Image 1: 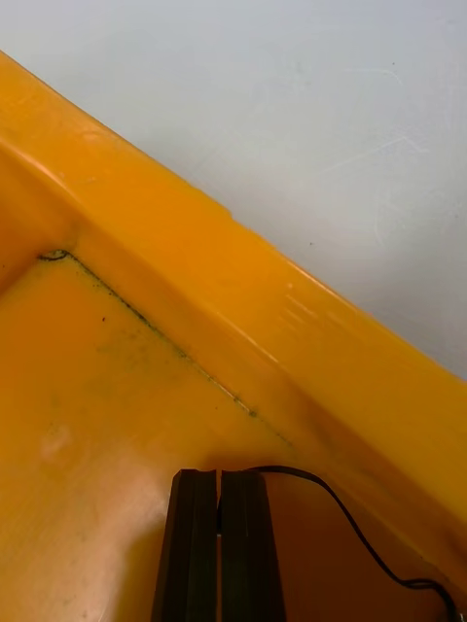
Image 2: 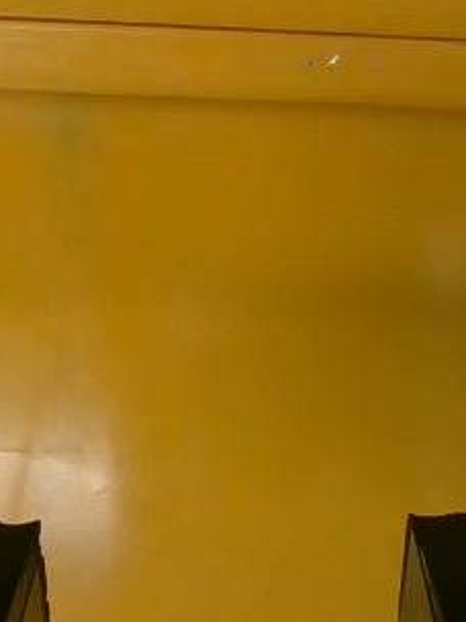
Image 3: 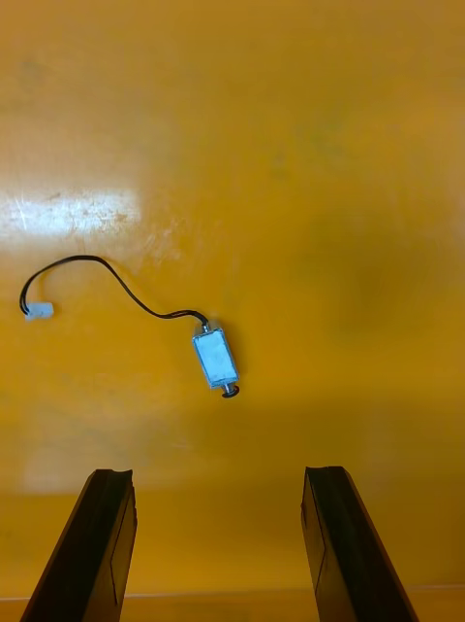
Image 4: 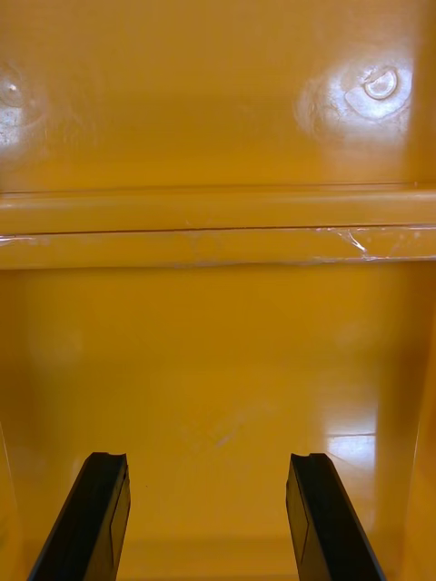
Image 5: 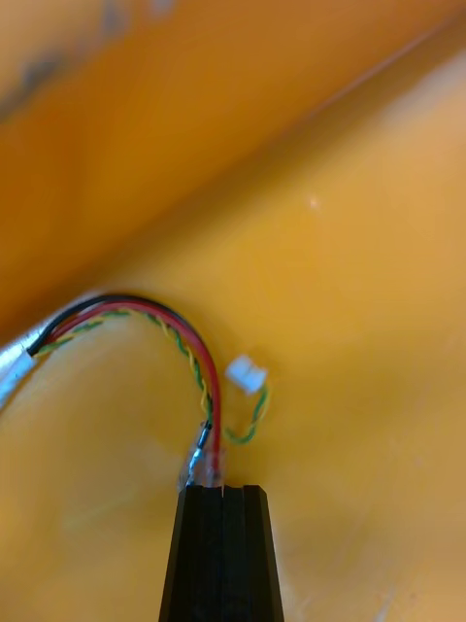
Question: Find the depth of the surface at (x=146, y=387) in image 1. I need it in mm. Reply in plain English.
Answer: The distance between the lens and the surface at (x=146, y=387) in image 1 is 123 mm.

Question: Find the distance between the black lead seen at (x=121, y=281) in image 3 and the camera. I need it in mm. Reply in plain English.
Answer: The distance between the lens and the black lead seen at (x=121, y=281) in image 3 is 137 mm.

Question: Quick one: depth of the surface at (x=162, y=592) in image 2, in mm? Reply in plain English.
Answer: Relative to the camera, the surface at (x=162, y=592) in image 2 sits at a depth of 318 mm.

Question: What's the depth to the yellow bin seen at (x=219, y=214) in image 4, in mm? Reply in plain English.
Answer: Looking through the camera, the yellow bin seen at (x=219, y=214) in image 4 is about 158 mm away.

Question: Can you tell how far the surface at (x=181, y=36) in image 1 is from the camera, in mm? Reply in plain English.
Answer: The surface at (x=181, y=36) in image 1 has a depth from the camera of 181 mm.

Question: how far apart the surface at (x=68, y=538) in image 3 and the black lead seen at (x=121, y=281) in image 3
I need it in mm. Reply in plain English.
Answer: The distance of the surface at (x=68, y=538) in image 3 from the black lead seen at (x=121, y=281) in image 3 is about 82 mm.

